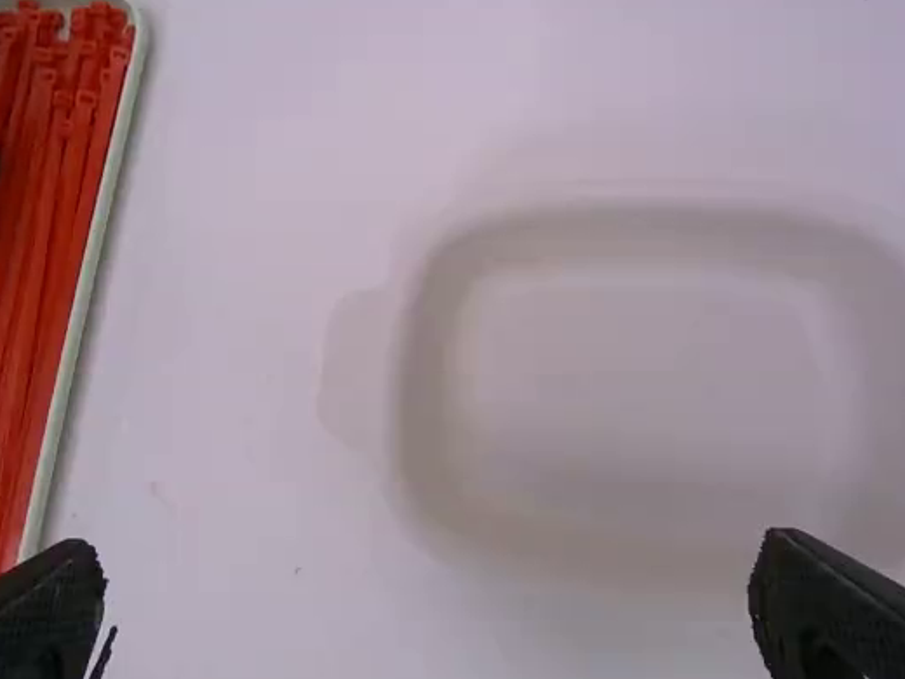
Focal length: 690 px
### How far must I push the gripper forward so the fingertips line up with the shallow white dish @ (x=651, y=387)?
A: 342 millimeters
B: 238 millimeters
C: 115 millimeters
D: 165 millimeters
D

### What lateral correction lines the TCP up with the shallow white dish @ (x=651, y=387)?
A: right: 89 millimeters
B: left: 89 millimeters
A

